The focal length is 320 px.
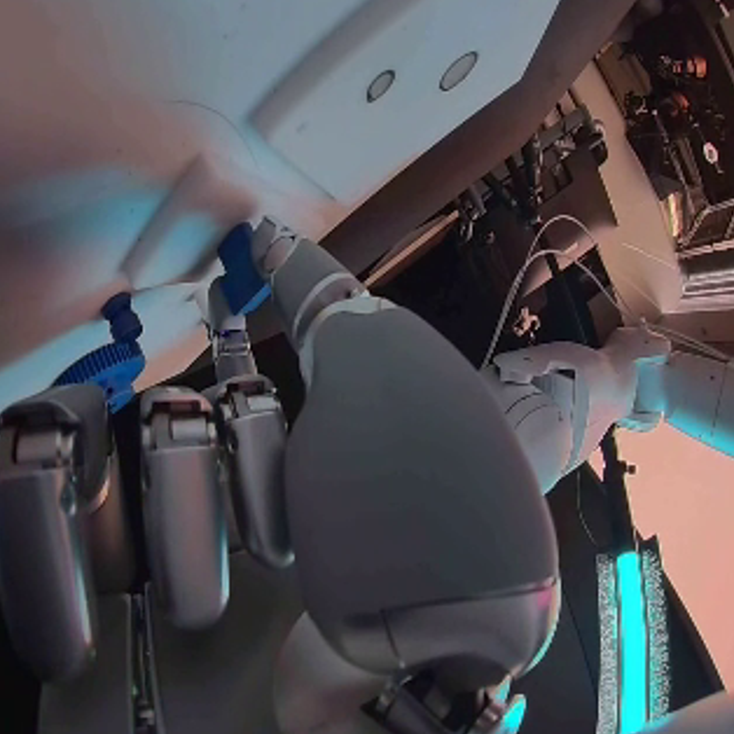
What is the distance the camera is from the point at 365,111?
0.106 meters

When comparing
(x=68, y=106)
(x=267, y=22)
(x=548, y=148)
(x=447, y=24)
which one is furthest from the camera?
(x=548, y=148)

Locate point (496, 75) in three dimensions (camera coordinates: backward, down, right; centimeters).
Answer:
(-14.8, -13.2, 8.2)

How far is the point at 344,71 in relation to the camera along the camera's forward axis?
0.078 metres

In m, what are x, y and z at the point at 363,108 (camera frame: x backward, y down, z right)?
(-0.103, -0.077, 0.002)

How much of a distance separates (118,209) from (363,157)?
114 millimetres

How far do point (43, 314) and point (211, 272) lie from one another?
0.255ft

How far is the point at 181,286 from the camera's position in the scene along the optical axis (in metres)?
0.139

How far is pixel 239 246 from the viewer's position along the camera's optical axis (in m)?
0.116

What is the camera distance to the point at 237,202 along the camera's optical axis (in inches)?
4.09

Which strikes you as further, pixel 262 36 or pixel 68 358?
pixel 68 358

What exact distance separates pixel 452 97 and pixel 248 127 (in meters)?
0.114

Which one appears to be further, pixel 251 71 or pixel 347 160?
pixel 347 160

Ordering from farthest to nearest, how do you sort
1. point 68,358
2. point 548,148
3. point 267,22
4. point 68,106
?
point 548,148, point 68,358, point 267,22, point 68,106

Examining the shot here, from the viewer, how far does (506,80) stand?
16.5 centimetres

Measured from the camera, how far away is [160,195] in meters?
0.077

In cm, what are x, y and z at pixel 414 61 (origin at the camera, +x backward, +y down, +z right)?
(-9.4, -8.7, 2.1)

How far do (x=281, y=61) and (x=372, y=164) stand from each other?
97 mm

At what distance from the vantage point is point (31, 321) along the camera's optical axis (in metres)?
0.066

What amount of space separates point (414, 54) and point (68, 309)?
0.477 ft

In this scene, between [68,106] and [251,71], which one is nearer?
[68,106]

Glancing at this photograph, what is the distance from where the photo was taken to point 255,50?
60mm
